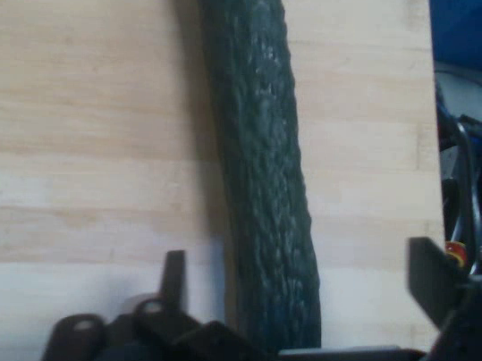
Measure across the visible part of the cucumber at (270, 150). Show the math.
Actual span ≈ 3.2 cm
Edge pixels: (221, 158), (299, 147)
Apparent span = sqrt((299 - 221)^2 + (158 - 147)^2) = 79 px
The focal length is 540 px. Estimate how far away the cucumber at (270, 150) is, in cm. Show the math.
Depth = focal length * actual span / apparent span = 540 * 3.2 / 79 = 21.9 cm
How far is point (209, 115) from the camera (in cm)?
25.6
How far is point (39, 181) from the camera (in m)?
0.238
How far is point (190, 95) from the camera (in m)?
0.256
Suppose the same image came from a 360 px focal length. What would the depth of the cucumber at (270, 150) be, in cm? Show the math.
Depth = focal length * actual span / apparent span = 360 * 3.2 / 79 = 14.6 cm
